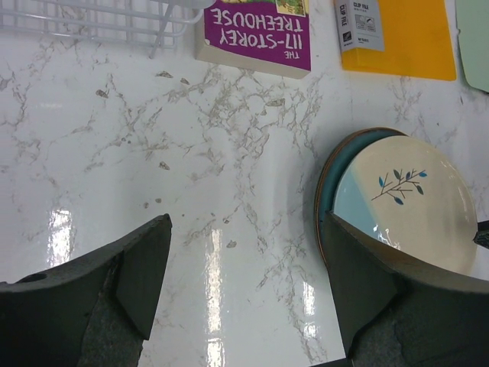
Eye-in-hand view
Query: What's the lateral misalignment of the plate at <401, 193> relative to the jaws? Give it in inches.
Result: 7.2 inches right.
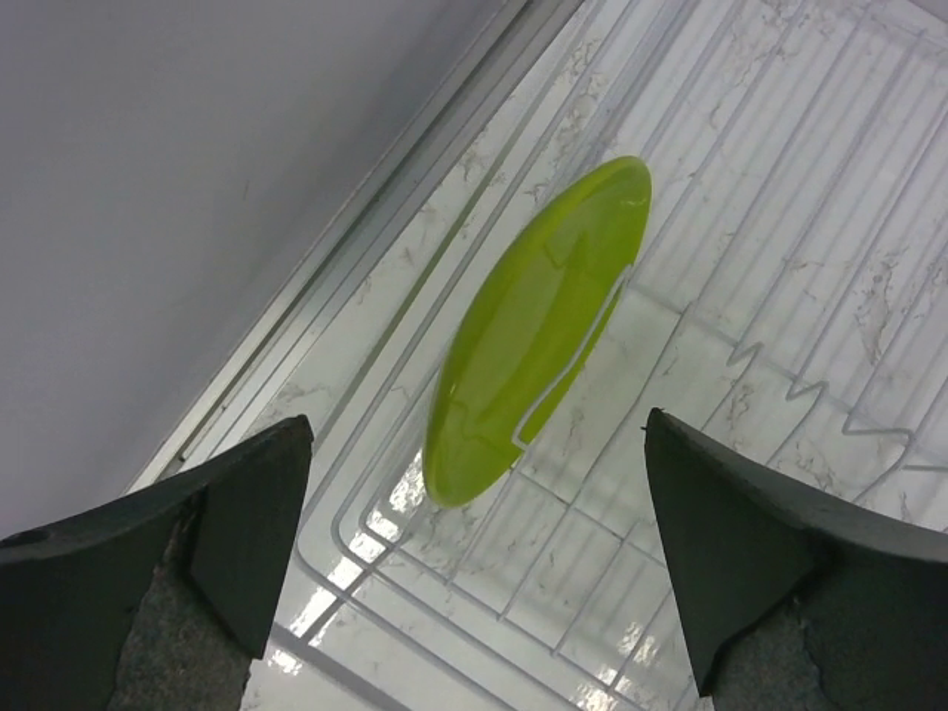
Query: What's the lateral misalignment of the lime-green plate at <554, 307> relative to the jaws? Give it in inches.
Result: 1.1 inches right.
